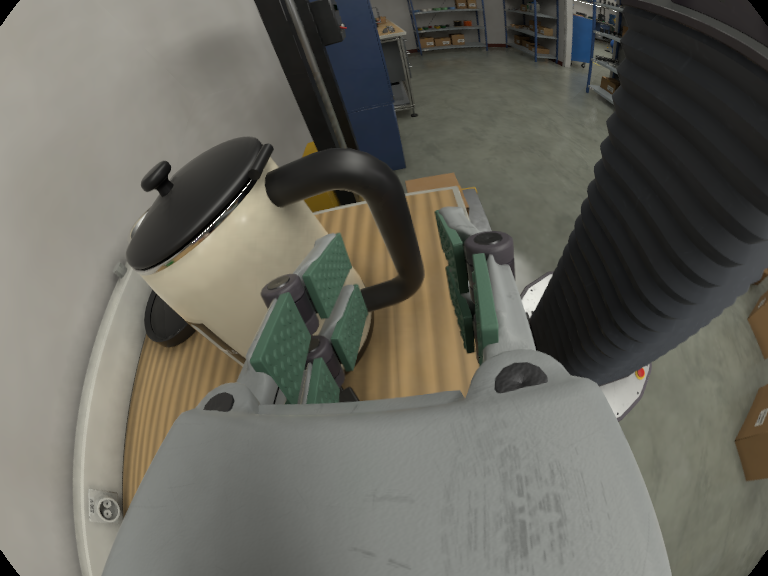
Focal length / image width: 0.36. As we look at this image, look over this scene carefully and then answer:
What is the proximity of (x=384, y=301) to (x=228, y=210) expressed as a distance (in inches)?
6.18

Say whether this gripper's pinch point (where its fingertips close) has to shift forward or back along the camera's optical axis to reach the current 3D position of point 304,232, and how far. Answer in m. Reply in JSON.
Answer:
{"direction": "forward", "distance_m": 0.047}

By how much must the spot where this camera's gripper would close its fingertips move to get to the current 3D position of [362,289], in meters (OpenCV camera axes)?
(-0.026, 0.004, 0.131)

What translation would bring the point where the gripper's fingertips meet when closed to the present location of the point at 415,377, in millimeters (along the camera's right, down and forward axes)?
(23, 86, 123)

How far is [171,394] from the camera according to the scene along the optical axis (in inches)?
11.56

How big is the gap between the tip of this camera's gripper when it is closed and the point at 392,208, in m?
0.051

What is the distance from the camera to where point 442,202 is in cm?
36.6

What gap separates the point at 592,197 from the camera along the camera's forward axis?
374 millimetres

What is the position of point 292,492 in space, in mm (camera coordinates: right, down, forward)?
(-12, 26, 28)

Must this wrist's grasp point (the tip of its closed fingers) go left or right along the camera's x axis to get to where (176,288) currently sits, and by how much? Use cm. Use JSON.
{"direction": "left", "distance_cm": 12.2}

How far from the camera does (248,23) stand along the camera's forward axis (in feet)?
2.411

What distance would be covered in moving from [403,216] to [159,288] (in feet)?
0.509

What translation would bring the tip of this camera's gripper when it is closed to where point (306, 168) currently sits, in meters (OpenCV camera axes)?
(-0.047, -0.060, 0.005)

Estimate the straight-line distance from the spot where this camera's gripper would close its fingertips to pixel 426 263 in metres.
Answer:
0.195

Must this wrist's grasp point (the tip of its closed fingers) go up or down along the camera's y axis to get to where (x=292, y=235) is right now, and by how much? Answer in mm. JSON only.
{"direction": "up", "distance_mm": 30}

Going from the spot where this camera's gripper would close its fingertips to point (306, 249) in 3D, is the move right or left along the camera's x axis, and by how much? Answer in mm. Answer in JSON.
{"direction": "left", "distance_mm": 57}

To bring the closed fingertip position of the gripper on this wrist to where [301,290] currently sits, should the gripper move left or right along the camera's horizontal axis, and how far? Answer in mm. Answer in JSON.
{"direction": "left", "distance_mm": 35}

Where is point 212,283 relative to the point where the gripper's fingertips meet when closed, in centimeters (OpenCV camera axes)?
(-9.9, 0.0, 0.4)

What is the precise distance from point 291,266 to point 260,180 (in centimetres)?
5.6

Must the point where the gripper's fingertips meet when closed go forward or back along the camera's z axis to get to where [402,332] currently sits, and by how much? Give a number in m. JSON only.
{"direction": "forward", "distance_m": 0.150}
